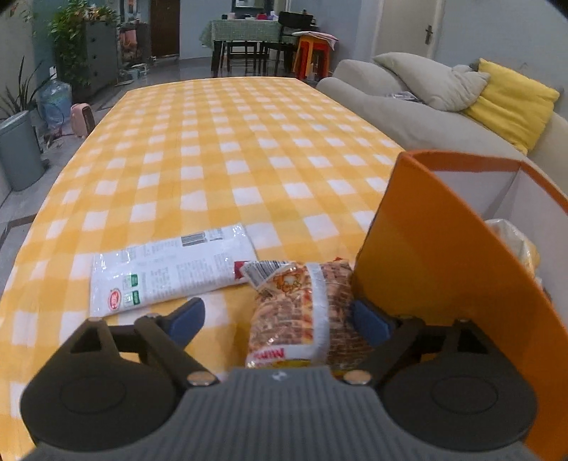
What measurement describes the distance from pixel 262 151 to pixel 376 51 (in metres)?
2.618

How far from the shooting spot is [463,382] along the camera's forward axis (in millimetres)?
47

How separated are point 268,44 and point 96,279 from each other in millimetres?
3479

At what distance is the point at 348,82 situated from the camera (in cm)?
95.1

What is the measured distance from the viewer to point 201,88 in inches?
24.97

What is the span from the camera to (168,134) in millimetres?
384

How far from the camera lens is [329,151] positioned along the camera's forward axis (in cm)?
37.5

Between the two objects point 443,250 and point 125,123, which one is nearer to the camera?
point 443,250

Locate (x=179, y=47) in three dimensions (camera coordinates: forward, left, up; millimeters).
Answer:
(3684, 1869, 3495)

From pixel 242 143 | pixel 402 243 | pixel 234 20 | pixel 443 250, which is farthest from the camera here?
pixel 234 20

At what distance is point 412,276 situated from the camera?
0.132 m

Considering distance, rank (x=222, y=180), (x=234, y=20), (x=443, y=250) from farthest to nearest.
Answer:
(x=234, y=20) → (x=222, y=180) → (x=443, y=250)

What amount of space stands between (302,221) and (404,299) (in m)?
0.133

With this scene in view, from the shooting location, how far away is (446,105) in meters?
0.785

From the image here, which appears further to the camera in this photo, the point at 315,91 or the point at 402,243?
the point at 315,91

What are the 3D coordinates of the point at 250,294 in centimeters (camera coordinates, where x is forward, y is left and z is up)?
(18.8, 2.2, -4.1)

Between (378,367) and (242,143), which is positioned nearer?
(378,367)

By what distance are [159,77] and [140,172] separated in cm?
355.6

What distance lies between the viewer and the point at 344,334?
0.116m

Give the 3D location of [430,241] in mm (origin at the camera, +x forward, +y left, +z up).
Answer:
(116, -73, -2)

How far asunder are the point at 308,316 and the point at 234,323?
0.231ft

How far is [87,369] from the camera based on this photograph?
0.049m

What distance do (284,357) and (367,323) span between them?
39mm
